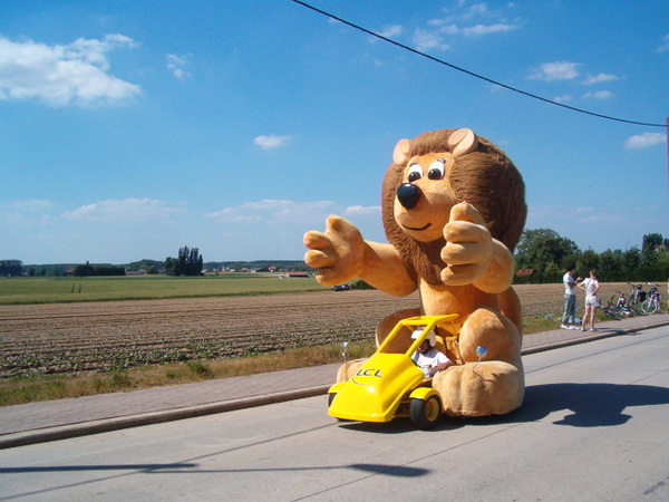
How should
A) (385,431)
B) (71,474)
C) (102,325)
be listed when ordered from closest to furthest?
(71,474) < (385,431) < (102,325)

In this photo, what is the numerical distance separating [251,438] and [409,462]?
87.0 inches

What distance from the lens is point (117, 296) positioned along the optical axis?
58781 mm

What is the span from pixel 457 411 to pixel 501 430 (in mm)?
538

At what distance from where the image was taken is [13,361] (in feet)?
50.8

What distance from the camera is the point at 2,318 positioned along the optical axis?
33.2m

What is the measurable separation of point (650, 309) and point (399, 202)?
2398 cm

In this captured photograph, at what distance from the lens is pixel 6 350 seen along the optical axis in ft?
59.0

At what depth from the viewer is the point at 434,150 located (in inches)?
344

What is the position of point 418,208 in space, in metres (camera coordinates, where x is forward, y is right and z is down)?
(7.82, 1.06, -0.54)

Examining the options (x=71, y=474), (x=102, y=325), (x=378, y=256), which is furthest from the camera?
(x=102, y=325)

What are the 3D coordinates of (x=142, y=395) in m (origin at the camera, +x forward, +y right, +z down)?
(10.09, -3.12, 2.34)

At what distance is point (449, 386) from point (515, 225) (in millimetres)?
2536

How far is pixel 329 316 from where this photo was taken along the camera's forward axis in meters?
31.2

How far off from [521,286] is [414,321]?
7207 centimetres

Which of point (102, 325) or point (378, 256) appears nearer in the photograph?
point (378, 256)

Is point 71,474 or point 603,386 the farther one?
point 603,386

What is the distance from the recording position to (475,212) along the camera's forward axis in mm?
7078

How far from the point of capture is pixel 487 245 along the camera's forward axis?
22.7 feet

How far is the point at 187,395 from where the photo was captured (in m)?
10.0

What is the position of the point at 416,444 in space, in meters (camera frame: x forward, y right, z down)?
(6.76, 0.89, 2.10)

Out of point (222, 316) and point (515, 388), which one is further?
point (222, 316)

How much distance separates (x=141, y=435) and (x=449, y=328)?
424 cm
